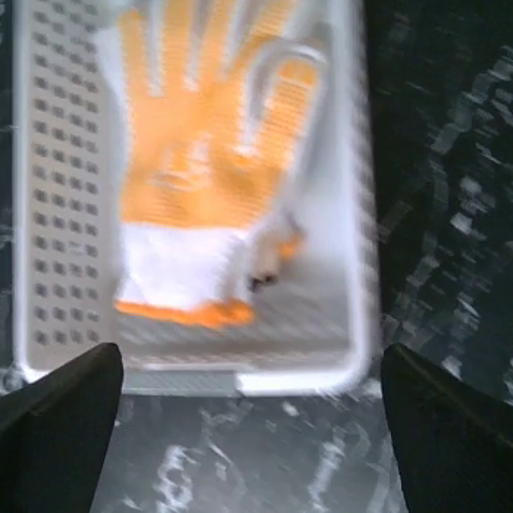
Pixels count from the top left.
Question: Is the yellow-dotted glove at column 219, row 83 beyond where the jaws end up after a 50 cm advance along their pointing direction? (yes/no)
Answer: No.

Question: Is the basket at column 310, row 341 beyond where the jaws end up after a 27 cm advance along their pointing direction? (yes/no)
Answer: No.

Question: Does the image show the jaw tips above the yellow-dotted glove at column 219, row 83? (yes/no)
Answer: No.

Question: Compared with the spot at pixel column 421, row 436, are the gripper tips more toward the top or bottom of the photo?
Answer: Top.

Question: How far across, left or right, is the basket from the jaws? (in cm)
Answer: 3.3 right

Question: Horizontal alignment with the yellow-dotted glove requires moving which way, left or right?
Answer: left

